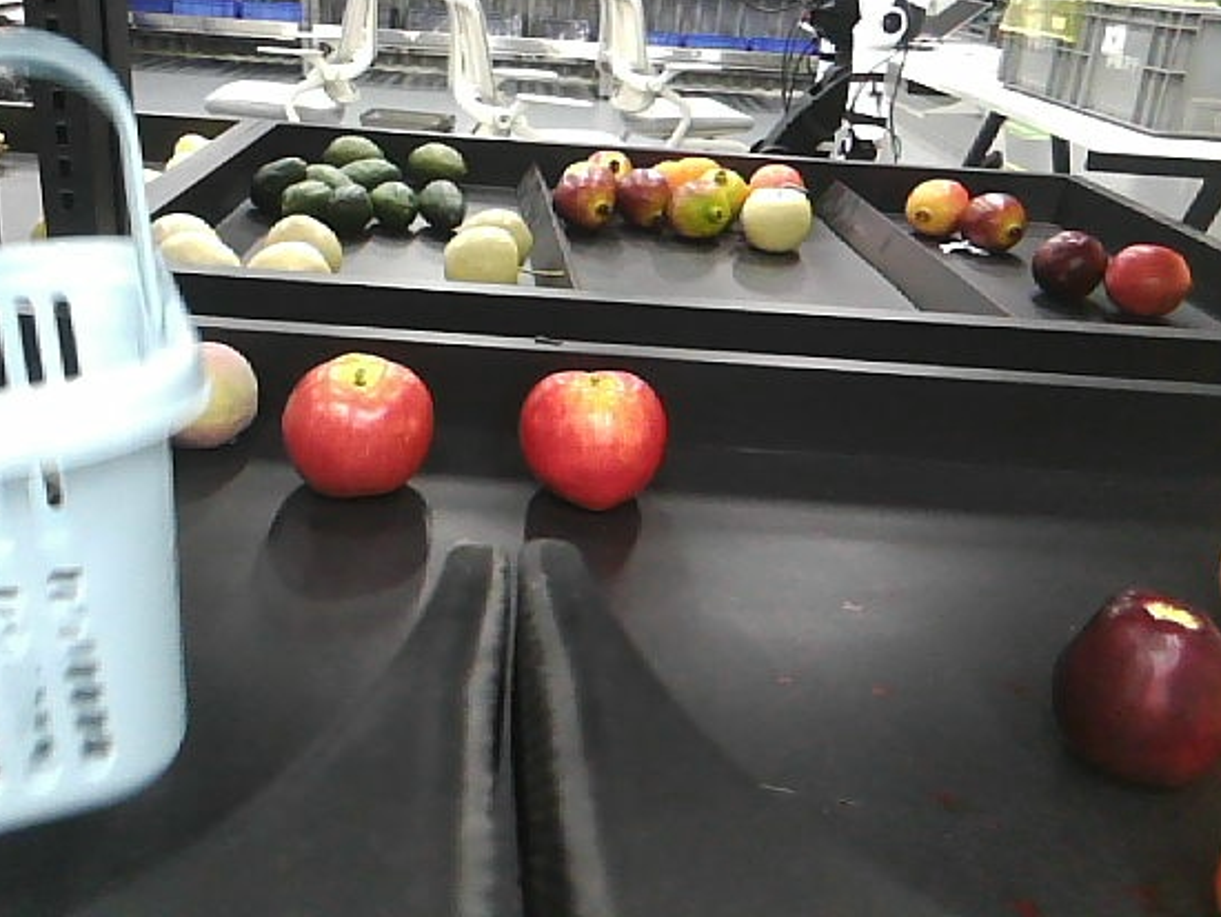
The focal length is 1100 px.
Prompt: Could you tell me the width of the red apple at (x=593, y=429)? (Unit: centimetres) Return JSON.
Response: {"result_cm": 9.5}

